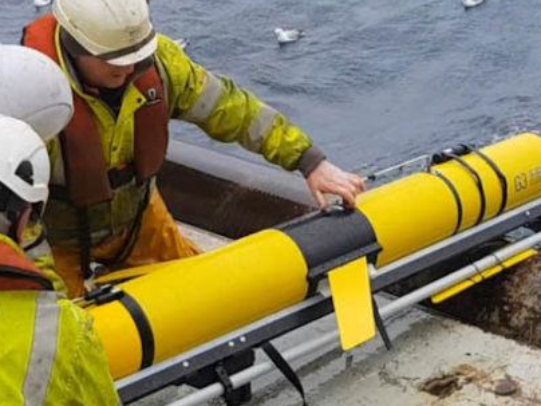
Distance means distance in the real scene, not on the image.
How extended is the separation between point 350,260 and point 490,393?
613mm

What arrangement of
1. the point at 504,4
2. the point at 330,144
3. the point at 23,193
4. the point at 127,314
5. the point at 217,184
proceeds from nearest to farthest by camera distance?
the point at 23,193
the point at 127,314
the point at 217,184
the point at 330,144
the point at 504,4

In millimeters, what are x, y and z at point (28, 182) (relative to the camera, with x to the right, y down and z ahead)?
(-447, -37, 2111)

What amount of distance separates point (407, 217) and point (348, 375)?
0.57 m

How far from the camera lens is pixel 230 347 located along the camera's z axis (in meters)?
3.49

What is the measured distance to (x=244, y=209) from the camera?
5.19 metres

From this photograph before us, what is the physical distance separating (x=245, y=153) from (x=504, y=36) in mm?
3400

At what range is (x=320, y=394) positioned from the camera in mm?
3792

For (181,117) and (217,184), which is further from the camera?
(217,184)

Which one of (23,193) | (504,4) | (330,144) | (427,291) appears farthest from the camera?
(504,4)

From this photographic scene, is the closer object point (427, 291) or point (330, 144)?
point (427, 291)

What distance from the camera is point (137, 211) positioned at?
3687 millimetres

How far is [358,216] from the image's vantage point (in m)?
3.85

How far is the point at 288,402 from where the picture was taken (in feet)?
12.4

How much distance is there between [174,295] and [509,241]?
1.62 metres

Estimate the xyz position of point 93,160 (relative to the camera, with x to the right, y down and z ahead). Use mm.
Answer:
(-512, -124, 3297)

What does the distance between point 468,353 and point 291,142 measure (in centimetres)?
98

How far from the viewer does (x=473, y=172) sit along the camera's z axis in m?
4.20

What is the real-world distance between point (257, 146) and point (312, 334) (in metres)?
0.82

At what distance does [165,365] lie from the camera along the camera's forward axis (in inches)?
132

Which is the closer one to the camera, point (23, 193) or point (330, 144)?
point (23, 193)

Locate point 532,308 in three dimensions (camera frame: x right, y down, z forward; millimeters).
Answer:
(943, 380, 4176)

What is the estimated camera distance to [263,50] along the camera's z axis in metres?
11.3
